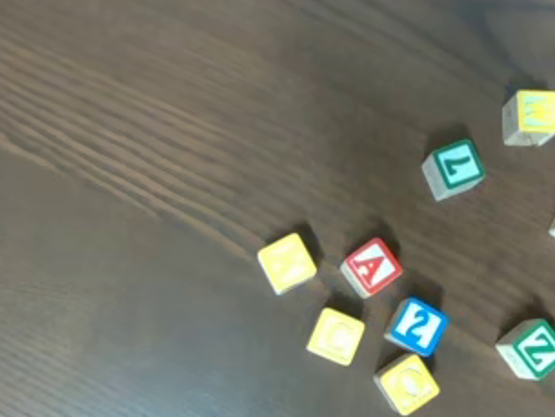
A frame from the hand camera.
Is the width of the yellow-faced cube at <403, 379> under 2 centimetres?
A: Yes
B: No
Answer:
B
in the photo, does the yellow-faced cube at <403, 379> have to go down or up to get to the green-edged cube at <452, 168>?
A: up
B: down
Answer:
A
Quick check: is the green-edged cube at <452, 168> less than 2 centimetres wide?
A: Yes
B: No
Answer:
B
